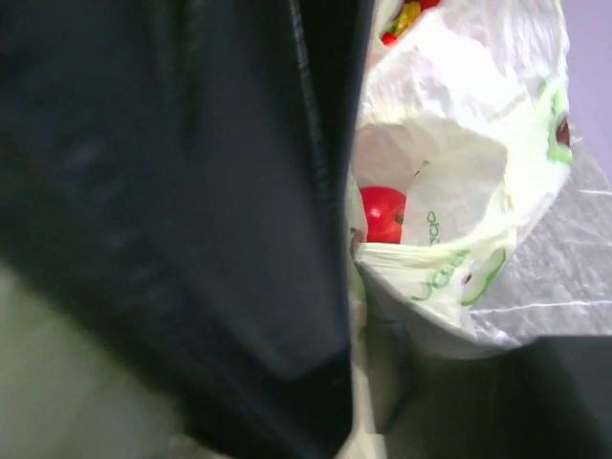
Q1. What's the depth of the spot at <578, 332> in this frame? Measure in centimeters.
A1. about 42.5 centimeters

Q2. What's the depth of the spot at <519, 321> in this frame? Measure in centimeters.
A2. about 41.5 centimeters

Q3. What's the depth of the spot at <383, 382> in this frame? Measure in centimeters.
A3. about 7.5 centimeters

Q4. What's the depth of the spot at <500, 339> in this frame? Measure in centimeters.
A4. about 40.4 centimeters

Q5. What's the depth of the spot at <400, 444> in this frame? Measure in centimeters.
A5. about 7.2 centimeters

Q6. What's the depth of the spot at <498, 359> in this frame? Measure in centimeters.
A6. about 3.6 centimeters

